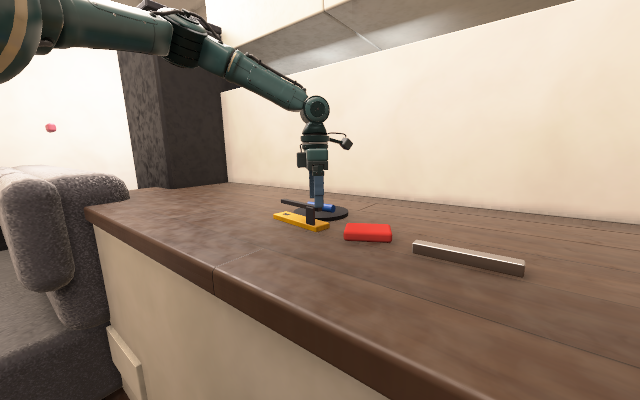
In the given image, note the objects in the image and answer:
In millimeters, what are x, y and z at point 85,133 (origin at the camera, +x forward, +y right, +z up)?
(2480, -2237, 634)

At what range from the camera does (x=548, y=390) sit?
0.227 m

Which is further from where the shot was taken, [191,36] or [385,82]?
[385,82]

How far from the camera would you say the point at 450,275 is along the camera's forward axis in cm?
43.3

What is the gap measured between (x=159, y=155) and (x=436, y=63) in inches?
58.57

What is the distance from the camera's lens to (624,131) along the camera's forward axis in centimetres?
66.3

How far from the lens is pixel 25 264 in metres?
0.932

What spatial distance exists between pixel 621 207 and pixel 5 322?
2310 mm

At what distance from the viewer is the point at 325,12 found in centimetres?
118.9

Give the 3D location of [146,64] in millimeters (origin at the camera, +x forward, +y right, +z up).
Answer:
(1425, -951, 743)

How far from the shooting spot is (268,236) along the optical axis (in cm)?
64.7

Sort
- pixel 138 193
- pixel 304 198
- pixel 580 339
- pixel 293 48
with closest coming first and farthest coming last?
1. pixel 580 339
2. pixel 304 198
3. pixel 138 193
4. pixel 293 48

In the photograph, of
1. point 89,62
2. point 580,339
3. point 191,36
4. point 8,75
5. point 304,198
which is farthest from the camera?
point 89,62

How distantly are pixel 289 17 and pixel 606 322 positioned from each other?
4.989 feet

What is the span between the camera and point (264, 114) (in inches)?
57.25

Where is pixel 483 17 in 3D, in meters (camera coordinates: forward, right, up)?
(1.255, 0.790, 0.881)

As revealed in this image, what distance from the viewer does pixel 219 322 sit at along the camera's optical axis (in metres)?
0.532

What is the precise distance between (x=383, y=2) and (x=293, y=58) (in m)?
0.807

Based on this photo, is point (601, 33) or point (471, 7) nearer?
point (601, 33)

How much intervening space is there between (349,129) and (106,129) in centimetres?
272.3

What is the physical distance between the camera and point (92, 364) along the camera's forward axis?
1.145 metres

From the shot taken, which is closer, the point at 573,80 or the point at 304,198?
the point at 573,80

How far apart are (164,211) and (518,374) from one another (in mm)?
1033
